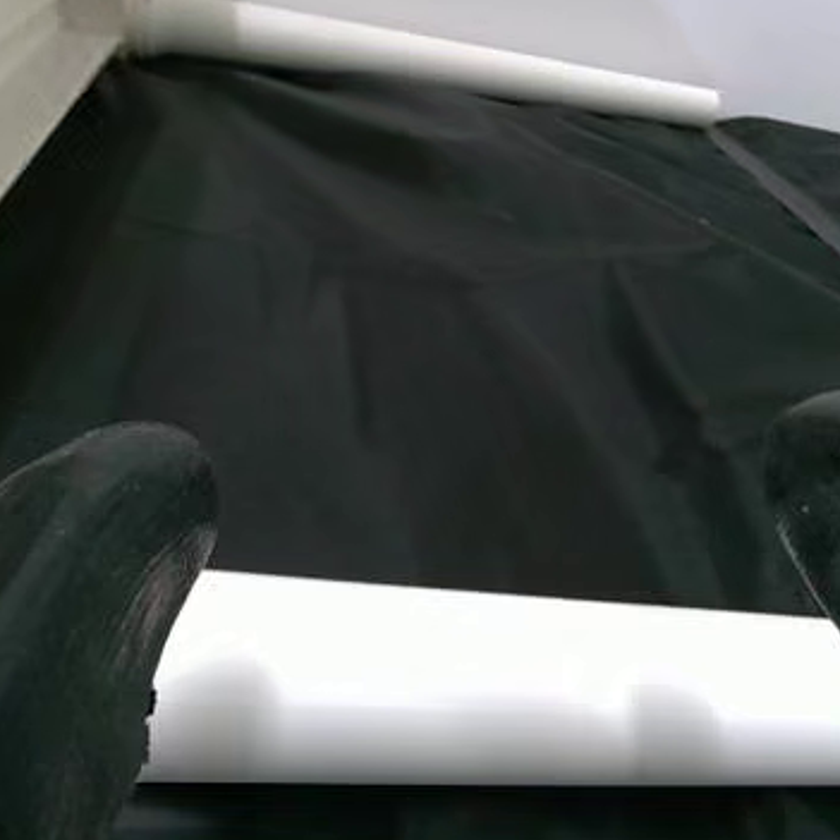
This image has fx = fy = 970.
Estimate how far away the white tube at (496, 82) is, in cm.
61.0
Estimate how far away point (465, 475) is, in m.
0.24
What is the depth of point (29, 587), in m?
0.07
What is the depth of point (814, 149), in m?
0.63
